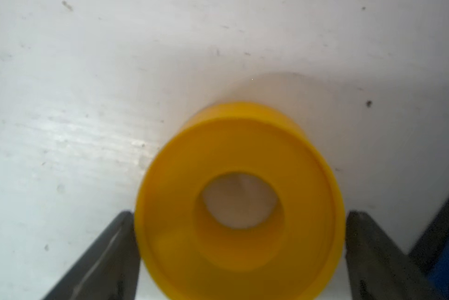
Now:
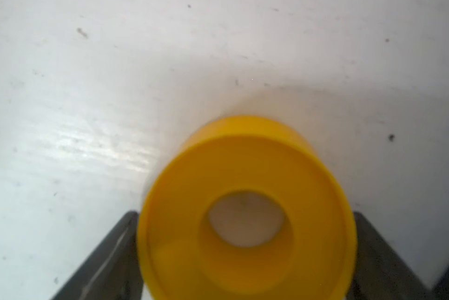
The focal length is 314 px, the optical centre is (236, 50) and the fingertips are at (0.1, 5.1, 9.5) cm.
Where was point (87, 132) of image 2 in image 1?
[73, 103]
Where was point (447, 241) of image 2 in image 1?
[426, 204]
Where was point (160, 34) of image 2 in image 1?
[143, 6]
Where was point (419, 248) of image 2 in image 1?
[399, 212]
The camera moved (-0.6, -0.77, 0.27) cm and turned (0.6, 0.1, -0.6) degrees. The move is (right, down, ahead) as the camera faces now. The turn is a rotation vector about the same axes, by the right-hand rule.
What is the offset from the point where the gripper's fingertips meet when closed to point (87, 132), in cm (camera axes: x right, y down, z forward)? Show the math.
In image 1: (73, 103)
Lens distortion: small
With the camera's turn undone = (73, 103) rotated by (-0.6, -0.1, 0.6) degrees = (71, 105)
Parallax in y = 105 - 132 = -27 px
Pixels from centre = 105 - 50 = 55 px
Depth = (focal length * move down - pixels from centre * move ahead) / parallax = (314 * (-0.77) - 55 * 0.27) / (-27) = (-241.78 - 14.85) / (-27) = -256.63 / (-27) = 9.5 cm
Right of the camera: about -4.6 cm
Down from the camera: about 2.3 cm
From the fingertips = (right, down, depth) - fingertips = (-4.6, 2.3, 9.5) - (0.1, 5.1, 9.5) = (-4.7, -2.8, 0.0) cm
Would the fingertips close on that exact spot? no
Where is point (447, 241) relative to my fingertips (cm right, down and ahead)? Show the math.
In image 1: (426, 204)
Lens distortion: small
With the camera's turn undone = (426, 204) rotated by (-0.6, -0.1, 0.6) degrees = (425, 210)
Parallax in y = 210 - 241 = -31 px
Pixels from centre = 210 - 50 = 160 px
Depth = (focal length * move down - pixels from centre * move ahead) / parallax = (314 * (-0.77) - 160 * 0.27) / (-31) = (-241.78 - 43.2) / (-31) = -284.98 / (-31) = 9.2 cm
Right of the camera: about 6.2 cm
Down from the camera: about 5.2 cm
From the fingertips = (right, down, depth) - fingertips = (6.2, 5.2, 9.2) - (0.1, 5.1, 9.5) = (6.1, 0.1, -0.3) cm
Would the fingertips close on that exact spot? no
